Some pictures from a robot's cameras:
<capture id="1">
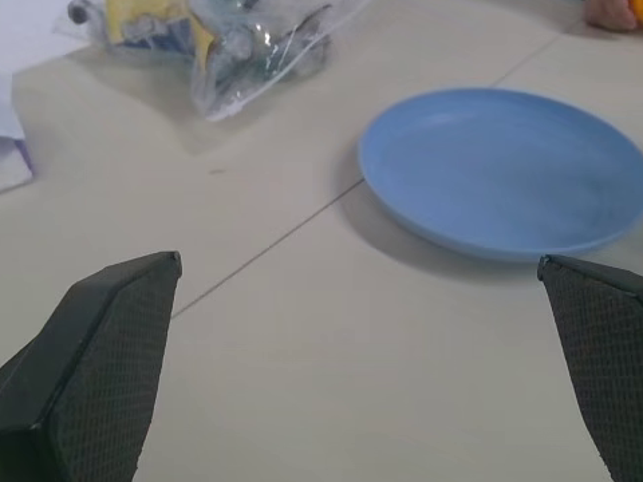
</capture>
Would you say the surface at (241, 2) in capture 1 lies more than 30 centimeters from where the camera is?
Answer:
Yes
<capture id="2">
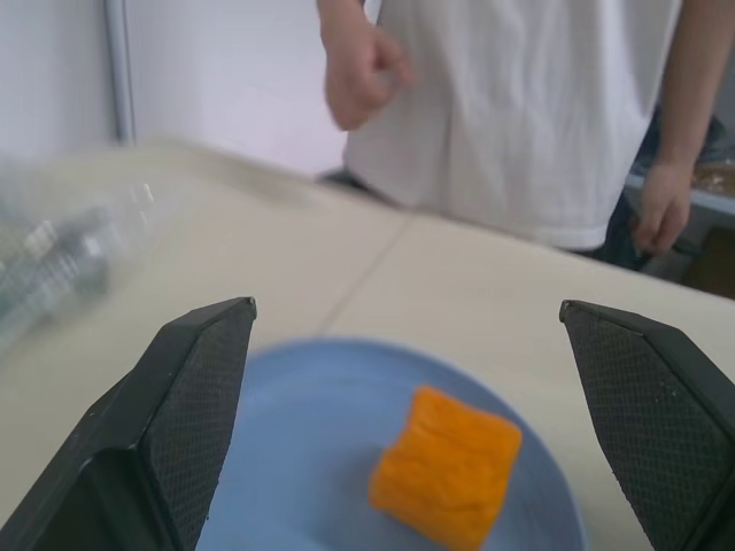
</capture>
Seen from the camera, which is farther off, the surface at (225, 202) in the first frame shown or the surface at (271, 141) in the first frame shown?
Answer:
The surface at (271, 141) in the first frame shown
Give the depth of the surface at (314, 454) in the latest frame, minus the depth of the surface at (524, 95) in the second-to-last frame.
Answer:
-20.3 centimeters
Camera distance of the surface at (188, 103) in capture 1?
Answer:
47.9 centimeters
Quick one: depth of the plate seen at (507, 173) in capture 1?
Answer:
37.1 centimeters
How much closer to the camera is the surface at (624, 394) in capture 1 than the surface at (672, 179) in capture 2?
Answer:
47.9 centimeters
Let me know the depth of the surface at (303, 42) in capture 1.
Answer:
47.4 centimeters
